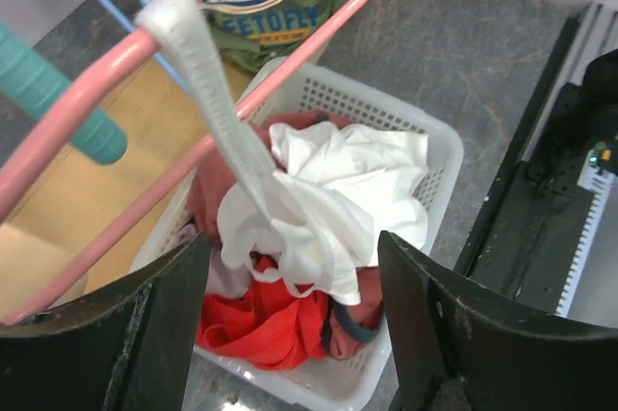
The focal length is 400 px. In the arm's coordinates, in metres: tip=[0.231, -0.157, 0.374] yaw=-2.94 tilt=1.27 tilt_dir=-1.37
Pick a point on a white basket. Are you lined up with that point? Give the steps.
White basket: pixel (333, 388)
Spot straight below the gripper: (289, 313)
Error right in the image ≈ 0.042 m
Error up in the image ≈ -0.067 m
Image right, in the arm's axes = (cos(yaw), sin(yaw)) = (cos(-2.94), sin(-2.94)) = (-0.980, -0.200)
Image up, in the arm's axes = (-sin(yaw), cos(yaw)) = (0.200, -0.980)
Move = error right × image right + error up × image up = 0.042 × (-0.980, -0.200) + (-0.067) × (0.200, -0.980) = (-0.055, 0.057) m
Target = tip + move = (0.231, -0.157) + (-0.055, 0.057) = (0.176, -0.100) m
Distance to move = √((-0.055)² + 0.057²) = 0.079 m
Lined up (within 0.02 m)? 0.079 ≥ 0.02, so no
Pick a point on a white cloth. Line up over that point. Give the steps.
White cloth: pixel (350, 178)
Spot straight below the gripper: (289, 313)
Error right in the image ≈ 0.062 m
Error up in the image ≈ 0.131 m
Image right, in the arm's axes = (cos(yaw), sin(yaw)) = (cos(-2.94), sin(-2.94)) = (-0.980, -0.200)
Image up, in the arm's axes = (-sin(yaw), cos(yaw)) = (0.200, -0.980)
Move = error right × image right + error up × image up = 0.062 × (-0.980, -0.200) + 0.131 × (0.200, -0.980) = (-0.035, -0.141) m
Target = tip + move = (0.231, -0.157) + (-0.035, -0.141) = (0.196, -0.298) m
Distance to move = √((-0.035)² + (-0.141)²) = 0.145 m
Lined up already (within 0.02 m)? 0.145 ≥ 0.02, so no
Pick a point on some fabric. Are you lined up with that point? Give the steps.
Fabric: pixel (269, 328)
Spot straight below the gripper: (289, 313)
Error right in the image ≈ -0.019 m
Error up in the image ≈ -0.016 m
Image right, in the arm's axes = (cos(yaw), sin(yaw)) = (cos(-2.94), sin(-2.94)) = (-0.980, -0.200)
Image up, in the arm's axes = (-sin(yaw), cos(yaw)) = (0.200, -0.980)
Move = error right × image right + error up × image up = -0.019 × (-0.980, -0.200) + (-0.016) × (0.200, -0.980) = (0.015, 0.019) m
Target = tip + move = (0.231, -0.157) + (0.015, 0.019) = (0.246, -0.138) m
Distance to move = √(0.015² + 0.019²) = 0.024 m
Lined up (within 0.02 m)? 0.024 ≥ 0.02, so no
